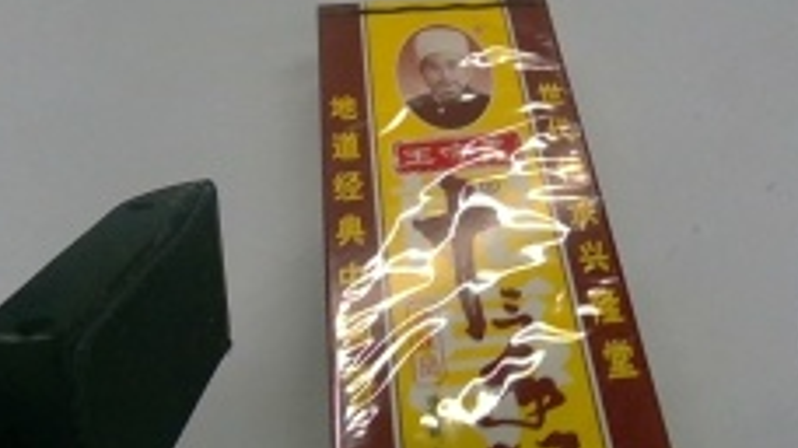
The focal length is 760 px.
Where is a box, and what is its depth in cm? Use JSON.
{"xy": [491, 390], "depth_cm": 13.6}
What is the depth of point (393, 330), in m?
0.142
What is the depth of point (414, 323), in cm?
14.3
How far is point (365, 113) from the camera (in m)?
0.171
